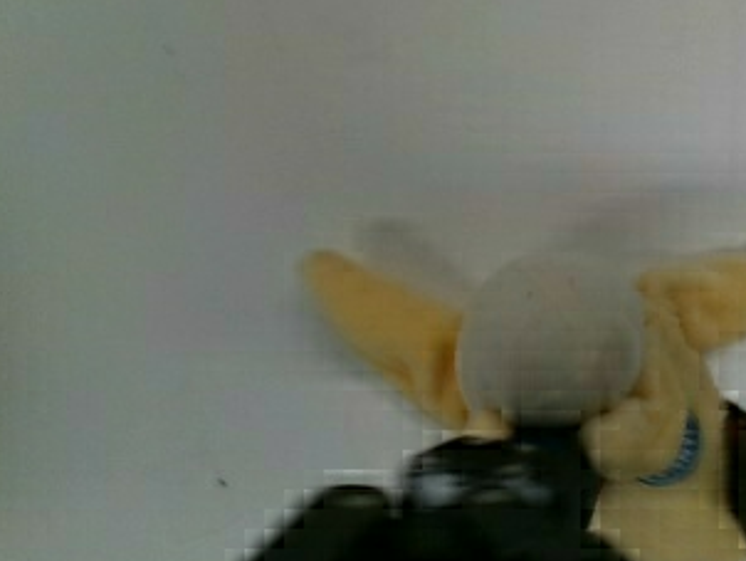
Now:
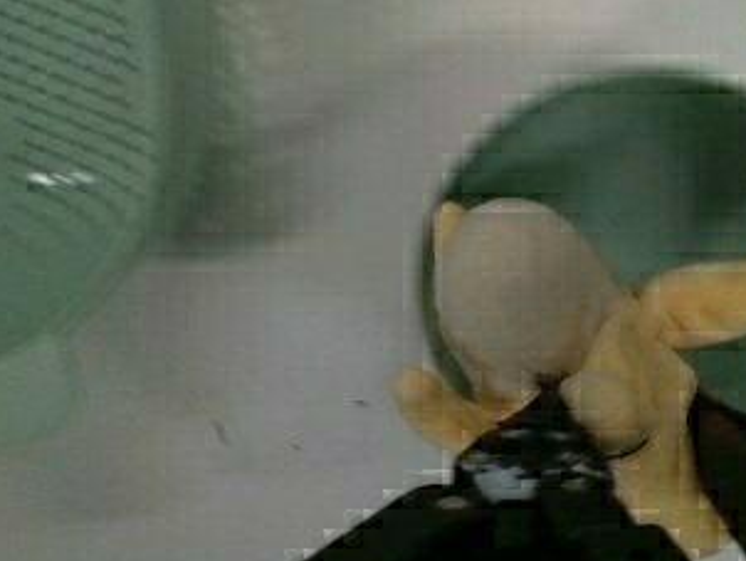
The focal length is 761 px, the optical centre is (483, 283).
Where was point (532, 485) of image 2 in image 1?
on the gripper
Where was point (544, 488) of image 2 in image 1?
on the gripper
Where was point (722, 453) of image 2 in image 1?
on the gripper
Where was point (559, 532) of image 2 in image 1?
on the gripper
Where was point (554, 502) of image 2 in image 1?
on the gripper
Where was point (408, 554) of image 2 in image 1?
on the gripper
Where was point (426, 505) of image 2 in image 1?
on the gripper
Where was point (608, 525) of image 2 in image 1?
on the gripper
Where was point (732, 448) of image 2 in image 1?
on the gripper
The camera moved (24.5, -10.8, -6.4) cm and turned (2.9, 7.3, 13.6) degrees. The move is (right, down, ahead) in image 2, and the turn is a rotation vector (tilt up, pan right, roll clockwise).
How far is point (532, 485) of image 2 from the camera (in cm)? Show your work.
In image 1: it moves with the camera, so can't triangulate
Estimated depth: about 11.4 cm
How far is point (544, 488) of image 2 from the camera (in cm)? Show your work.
In image 1: it moves with the camera, so can't triangulate
Estimated depth: about 11.2 cm
